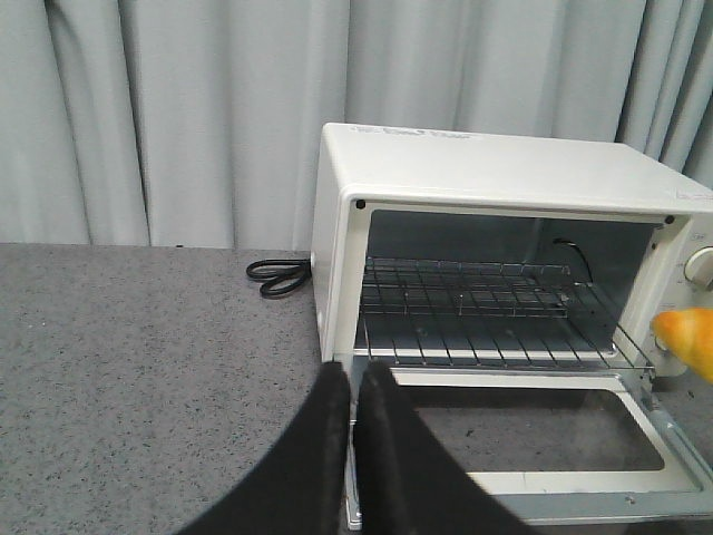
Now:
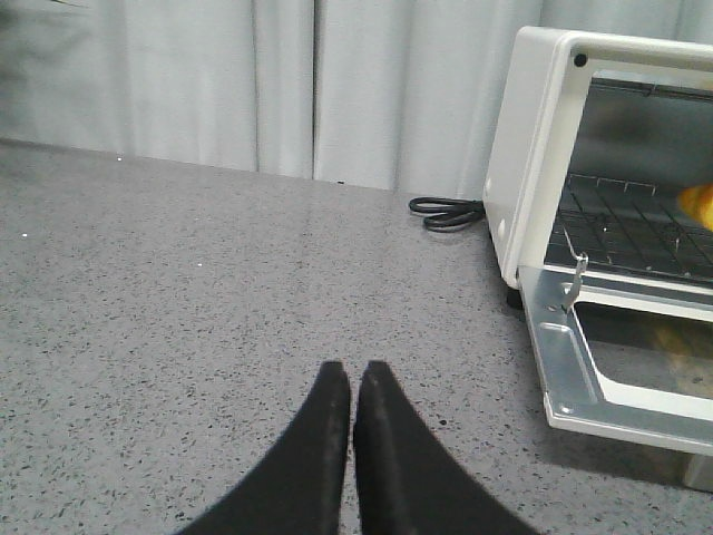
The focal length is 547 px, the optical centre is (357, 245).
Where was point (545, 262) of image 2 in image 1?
[355, 348]
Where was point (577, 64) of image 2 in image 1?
[358, 207]
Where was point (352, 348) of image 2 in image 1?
[195, 463]
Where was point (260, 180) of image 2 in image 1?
[94, 256]
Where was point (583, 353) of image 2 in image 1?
hidden
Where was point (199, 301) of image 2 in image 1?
[43, 438]
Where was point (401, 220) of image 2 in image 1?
[240, 289]
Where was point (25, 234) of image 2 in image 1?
out of view
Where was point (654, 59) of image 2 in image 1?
[414, 204]
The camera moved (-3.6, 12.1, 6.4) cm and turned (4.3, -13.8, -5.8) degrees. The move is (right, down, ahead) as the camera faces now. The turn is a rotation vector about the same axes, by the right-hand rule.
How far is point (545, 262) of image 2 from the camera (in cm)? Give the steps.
Same point in image 1: (355, 348)
Lens distortion: small
Without the rotation = (355, 348) rotated by (-4.3, 13.8, 5.8) degrees = (477, 401)
Parallax in y = 401 - 262 = 139 px
Pixels from centre = 401 - 245 = 156 px
Depth = (focal length · move down - pixels from centre · move ahead) / parallax = (547 · 12.1 - 156 · 6.4) / 139 = (6618.7 - 998.4) / 139 = 5620.3 / 139 = 40.4 cm
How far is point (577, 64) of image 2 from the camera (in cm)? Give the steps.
Same point in image 1: (358, 207)
Lens distortion: small
Without the rotation = (358, 207) rotated by (-4.3, 13.8, 5.8) degrees = (494, 255)
Parallax in y = 255 - 64 = 191 px
Pixels from centre = 255 - 245 = 10 px
Depth = (focal length · move down - pixels from centre · move ahead) / parallax = (547 · 12.1 - 10 · 6.4) / 191 = (6618.7 - 64) / 191 = 6554.7 / 191 = 34.3 cm
